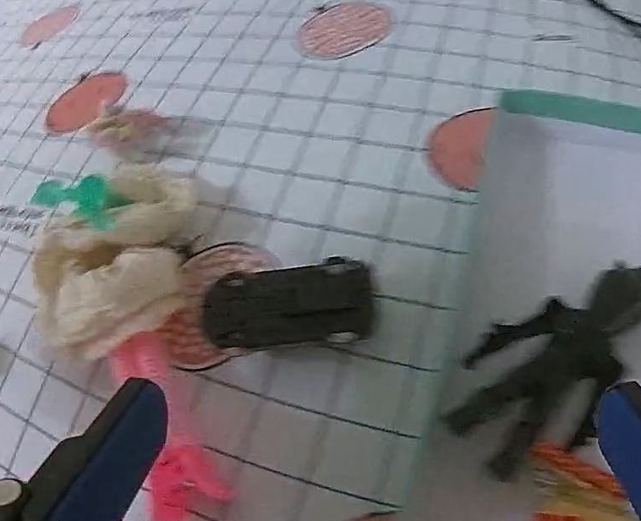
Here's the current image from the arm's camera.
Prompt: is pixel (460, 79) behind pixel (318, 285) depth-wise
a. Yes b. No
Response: a

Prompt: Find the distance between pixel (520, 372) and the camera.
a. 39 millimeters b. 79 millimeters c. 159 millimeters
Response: c

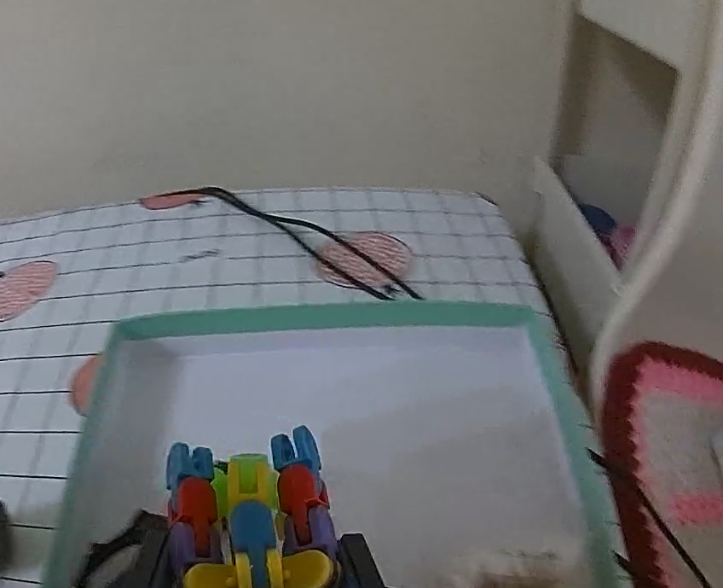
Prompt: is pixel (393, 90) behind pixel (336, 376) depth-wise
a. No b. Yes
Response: b

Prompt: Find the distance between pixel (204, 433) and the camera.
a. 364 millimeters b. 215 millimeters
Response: b

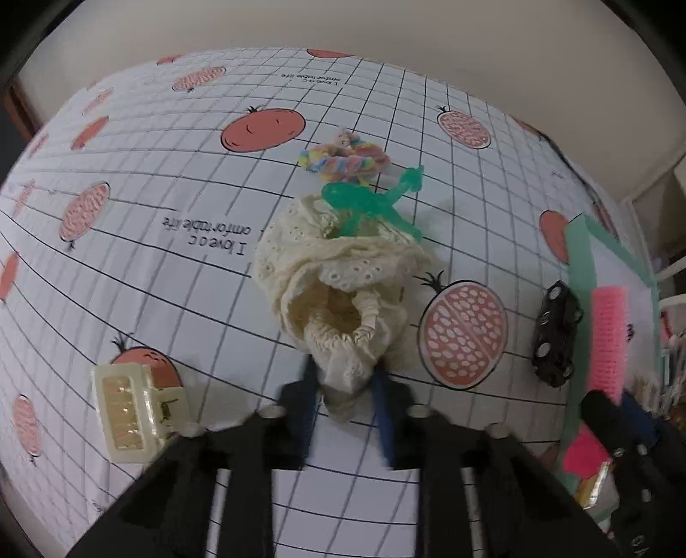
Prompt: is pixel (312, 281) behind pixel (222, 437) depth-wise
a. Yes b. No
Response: a

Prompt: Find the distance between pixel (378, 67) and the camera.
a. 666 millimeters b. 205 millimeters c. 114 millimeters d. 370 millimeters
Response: b

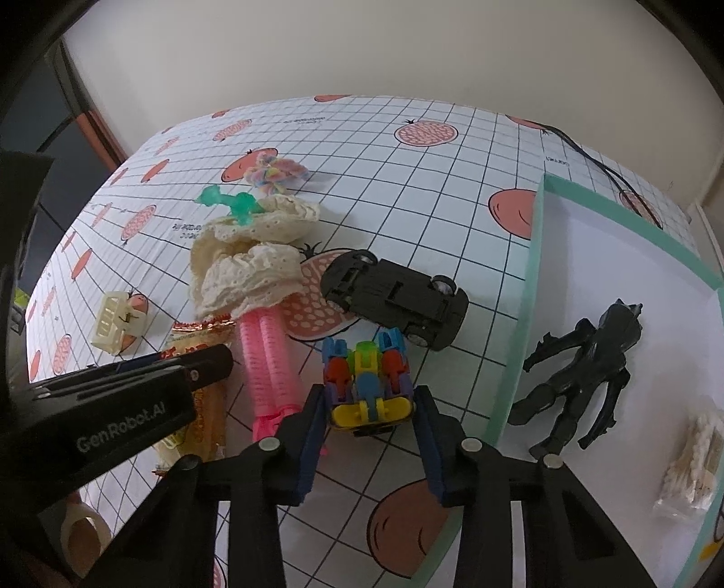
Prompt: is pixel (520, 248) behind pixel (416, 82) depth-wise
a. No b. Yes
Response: a

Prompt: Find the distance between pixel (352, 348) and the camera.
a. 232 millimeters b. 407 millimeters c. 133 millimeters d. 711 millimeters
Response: c

